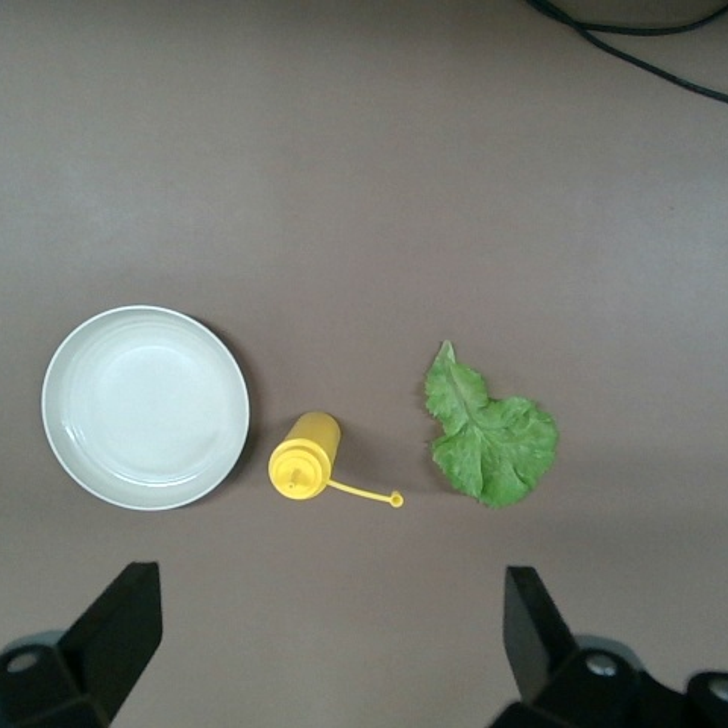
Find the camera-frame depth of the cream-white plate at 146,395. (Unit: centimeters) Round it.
58cm

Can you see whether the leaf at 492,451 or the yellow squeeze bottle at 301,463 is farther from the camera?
the leaf

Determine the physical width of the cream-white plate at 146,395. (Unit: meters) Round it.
0.20m

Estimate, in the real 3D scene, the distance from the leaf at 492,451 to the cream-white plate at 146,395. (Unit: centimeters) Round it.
34cm

